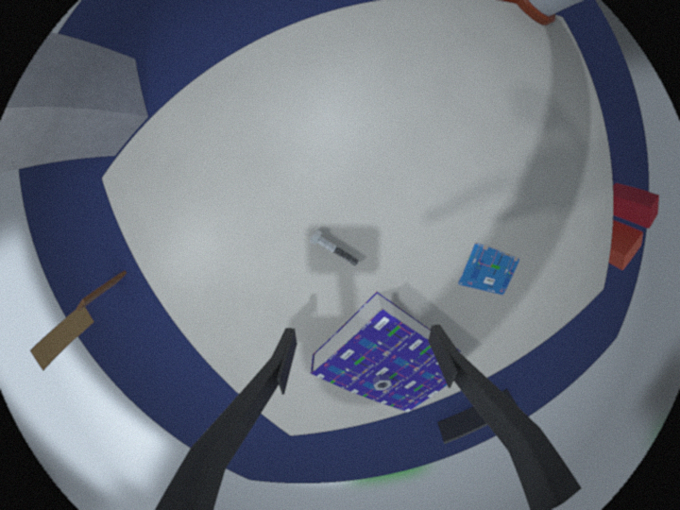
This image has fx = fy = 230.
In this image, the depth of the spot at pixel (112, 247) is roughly 1132mm.
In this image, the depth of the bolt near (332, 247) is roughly 212mm.
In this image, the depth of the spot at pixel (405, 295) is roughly 243mm.
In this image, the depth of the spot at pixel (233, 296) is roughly 241mm.
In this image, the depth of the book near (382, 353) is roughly 229mm.
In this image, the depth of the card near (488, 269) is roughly 234mm.
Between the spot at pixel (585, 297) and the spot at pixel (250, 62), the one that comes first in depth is the spot at pixel (250, 62).
